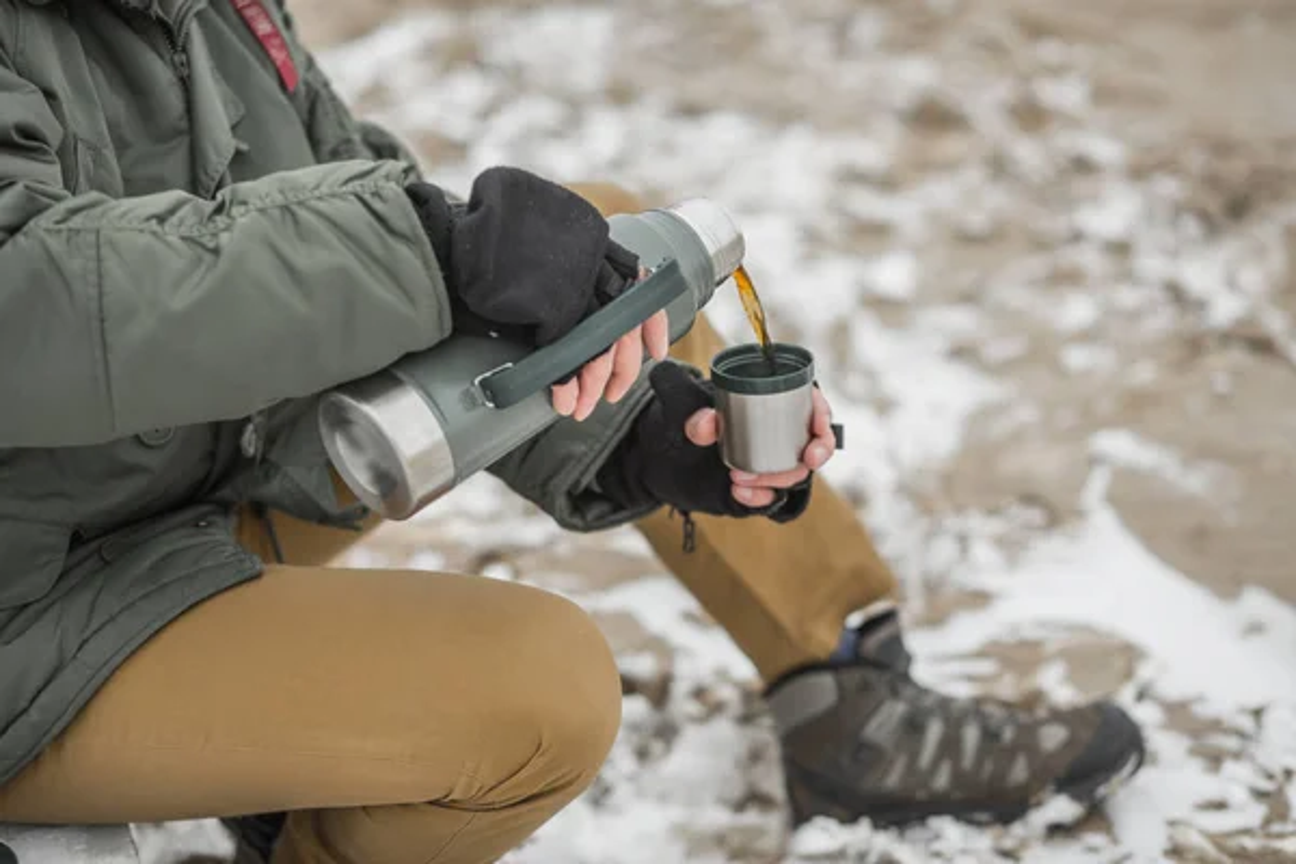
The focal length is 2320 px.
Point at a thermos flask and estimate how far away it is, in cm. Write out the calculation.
Location: (510, 376)
Endpoints: (342, 476), (735, 230)
Size in the image = √((735 − 342)² + (476 − 230)²) = 464 px
True size ≈ 29.4 cm
Distance from the camera = focal length × true size ÷ size in the image = 2320 × 29.4 ÷ 464 = 147.0 cm
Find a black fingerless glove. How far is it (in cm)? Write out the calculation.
Location: (523, 255)
Endpoints: (407, 191), (623, 290)
Size in the image = √((623 − 407)² + (290 − 191)²) = 238 px
True size ≈ 14.8 cm
Distance from the camera = focal length × true size ÷ size in the image = 2320 × 14.8 ÷ 238 = 144.3 cm
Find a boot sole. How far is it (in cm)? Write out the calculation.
Location: (966, 813)
Endpoints: (793, 808), (1139, 765)
Size in the image = √((1139 − 793)² + (808 − 765)²) = 349 px
True size ≈ 28.4 cm
Distance from the camera = focal length × true size ÷ size in the image = 2320 × 28.4 ÷ 349 = 188.8 cm
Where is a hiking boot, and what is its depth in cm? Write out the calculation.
Location: (936, 746)
Endpoints: (772, 711), (1130, 776)
Size in the image = √((1130 − 772)² + (776 − 711)²) = 364 px
True size ≈ 29.7 cm
Distance from the camera = focal length × true size ÷ size in the image = 2320 × 29.7 ÷ 364 = 189.3 cm
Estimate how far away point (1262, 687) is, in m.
2.061
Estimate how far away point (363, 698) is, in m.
1.497
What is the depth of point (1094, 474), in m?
2.498
